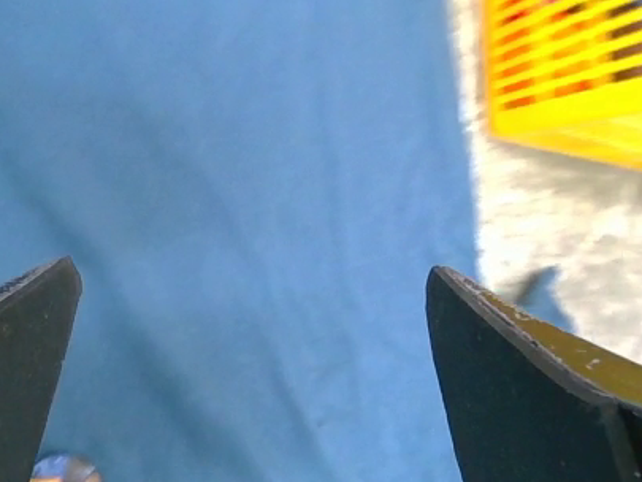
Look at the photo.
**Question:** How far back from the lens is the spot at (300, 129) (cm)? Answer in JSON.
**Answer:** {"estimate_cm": 42.2}

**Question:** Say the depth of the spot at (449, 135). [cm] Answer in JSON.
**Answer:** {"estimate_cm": 50.9}

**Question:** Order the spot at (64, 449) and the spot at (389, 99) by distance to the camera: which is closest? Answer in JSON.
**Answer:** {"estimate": "spot at (64, 449)"}

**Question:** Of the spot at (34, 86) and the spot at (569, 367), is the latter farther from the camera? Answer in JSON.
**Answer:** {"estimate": false}

